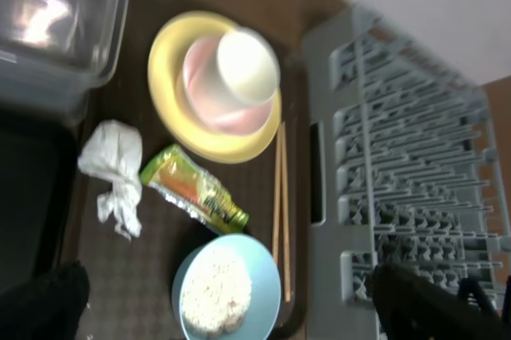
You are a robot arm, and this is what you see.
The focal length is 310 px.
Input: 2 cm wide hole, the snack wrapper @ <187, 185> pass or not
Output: No.
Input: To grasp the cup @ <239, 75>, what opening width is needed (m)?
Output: 0.074 m.
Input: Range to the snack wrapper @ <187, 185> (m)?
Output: 0.337 m.
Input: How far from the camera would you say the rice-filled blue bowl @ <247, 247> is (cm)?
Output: 33.6 cm.
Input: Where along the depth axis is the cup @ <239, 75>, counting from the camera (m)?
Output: 0.306 m.
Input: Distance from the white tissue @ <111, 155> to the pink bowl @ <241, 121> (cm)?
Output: 14.4 cm.
